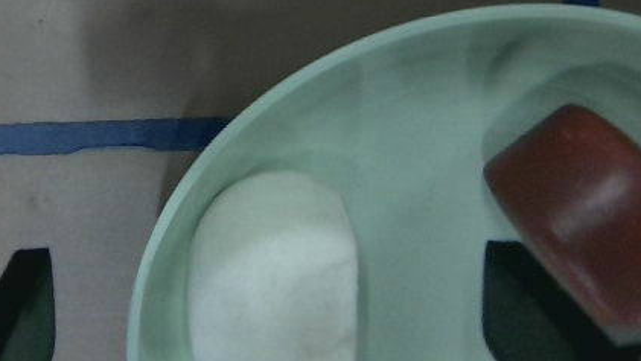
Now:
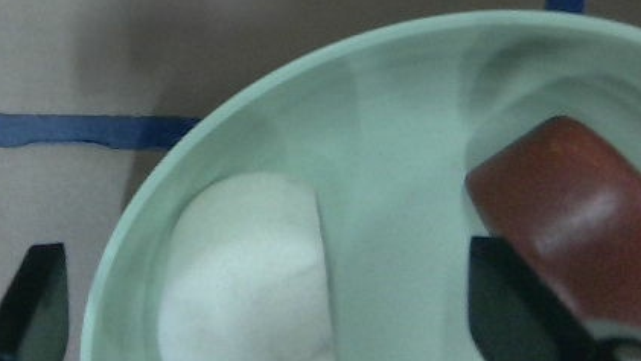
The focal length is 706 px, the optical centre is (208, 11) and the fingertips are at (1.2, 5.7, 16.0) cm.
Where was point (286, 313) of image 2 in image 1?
[312, 307]
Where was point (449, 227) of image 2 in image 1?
[470, 216]
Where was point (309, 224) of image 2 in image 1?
[333, 219]
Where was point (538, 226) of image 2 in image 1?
[553, 210]
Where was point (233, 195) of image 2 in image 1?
[260, 194]
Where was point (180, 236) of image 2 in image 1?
[210, 236]
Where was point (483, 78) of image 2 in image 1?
[494, 71]
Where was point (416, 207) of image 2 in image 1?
[437, 199]
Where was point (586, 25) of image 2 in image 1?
[593, 16]
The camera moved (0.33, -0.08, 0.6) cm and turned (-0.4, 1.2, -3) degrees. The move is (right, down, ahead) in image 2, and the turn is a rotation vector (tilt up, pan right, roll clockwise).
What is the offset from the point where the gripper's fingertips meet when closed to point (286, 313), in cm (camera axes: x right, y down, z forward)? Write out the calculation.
Match in image 1: (312, 307)
Lens distortion: small
Corrected for the turn = (312, 307) rotated by (0.4, -1.2, 3) degrees = (281, 305)
Shift in y = 305 − 313 = -8 px, too small to triangulate
Depth ≈ 15.9 cm
Right of the camera = (x − centre x) × depth ÷ focal length = (286 − 208) × 15.9 ÷ 706 = 1.8 cm
Down from the camera = (y − centre y) × depth ÷ focal length = (313 − 11) × 15.9 ÷ 706 = 6.8 cm
Offset = (right, down, depth) − fingertips = (1.8, 6.8, 15.9) − (1.2, 5.7, 16.0) = (0.6, 1.1, -0.1) cm
Between the fingers? maybe
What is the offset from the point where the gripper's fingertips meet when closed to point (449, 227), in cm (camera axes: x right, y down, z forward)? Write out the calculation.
Match in image 1: (470, 216)
Lens distortion: small
Corrected for the turn = (470, 216) rotated by (0.4, -1.2, 3) degrees = (442, 222)
Shift in x = 442 − 449 = -7 px, too small to triangulate
Depth ≈ 19.2 cm
Right of the camera = (x − centre x) × depth ÷ focal length = (449 − 208) × 19.2 ÷ 706 = 6.6 cm
Down from the camera = (y − centre y) × depth ÷ focal length = (227 − 11) × 19.2 ÷ 706 = 5.9 cm
Offset = (right, down, depth) − fingertips = (6.6, 5.9, 19.2) − (1.2, 5.7, 16.0) = (5.4, 0.2, 3.2) cm
Between the fingers? no
